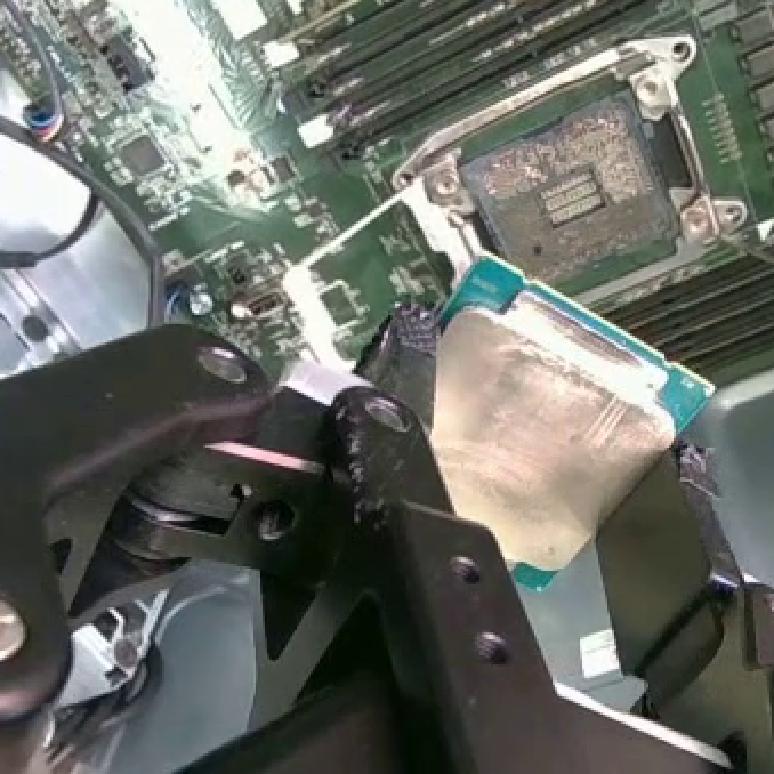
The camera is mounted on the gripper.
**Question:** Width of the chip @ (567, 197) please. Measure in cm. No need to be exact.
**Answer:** approx. 6 cm

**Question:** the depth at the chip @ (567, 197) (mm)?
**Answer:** approx. 297 mm

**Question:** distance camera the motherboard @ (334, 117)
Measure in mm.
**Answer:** approx. 273 mm

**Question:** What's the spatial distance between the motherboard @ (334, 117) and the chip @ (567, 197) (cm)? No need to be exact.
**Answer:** approx. 8 cm

